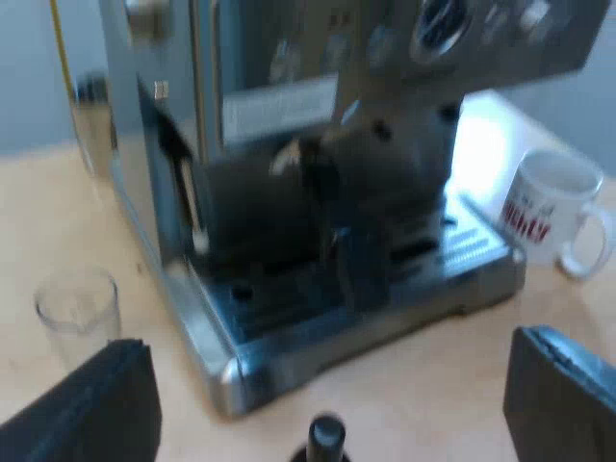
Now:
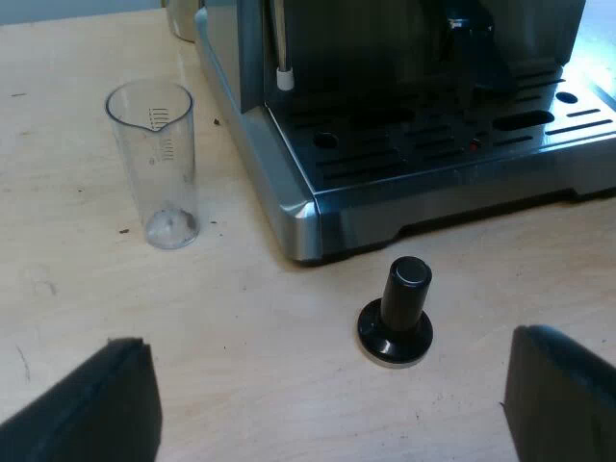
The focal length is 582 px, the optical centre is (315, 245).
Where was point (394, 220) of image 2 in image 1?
[310, 363]
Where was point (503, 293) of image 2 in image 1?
[413, 416]
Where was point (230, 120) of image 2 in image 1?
[152, 270]
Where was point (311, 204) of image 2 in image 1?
[234, 361]
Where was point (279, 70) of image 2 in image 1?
[194, 236]
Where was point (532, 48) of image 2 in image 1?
[416, 180]
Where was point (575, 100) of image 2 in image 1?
[455, 222]
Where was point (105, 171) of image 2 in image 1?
[32, 335]
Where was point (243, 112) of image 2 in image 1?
[163, 266]
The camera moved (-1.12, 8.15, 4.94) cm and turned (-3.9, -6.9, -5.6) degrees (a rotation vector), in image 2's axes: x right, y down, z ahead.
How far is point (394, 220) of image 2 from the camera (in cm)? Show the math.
In image 1: (310, 363)
Lens distortion: small
Without the rotation = (310, 363) rotated by (3.9, 6.9, 5.6) degrees = (370, 325)
Parallax in y = 325 − 220 = 105 px
Pixels from centre = 325 − 245 = 80 px
Depth = (focal length × move down − pixels from centre × move ahead) ÷ parallax = (582 × 8.15 − 80 × 4.94) ÷ 105 = (4743.3 − 395.2) ÷ 105 = 4348.1 ÷ 105 = 41.4 cm
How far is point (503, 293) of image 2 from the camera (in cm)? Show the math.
In image 1: (413, 416)
Lens distortion: small
Without the rotation = (413, 416) rotated by (3.9, 6.9, 5.6) degrees = (469, 390)
Parallax in y = 390 − 293 = 97 px
Pixels from centre = 390 − 245 = 145 px
Depth = (focal length × move down − pixels from centre × move ahead) ÷ parallax = (582 × 8.15 − 145 × 4.94) ÷ 97 = (4743.3 − 716.3) ÷ 97 = 4027 ÷ 97 = 41.5 cm
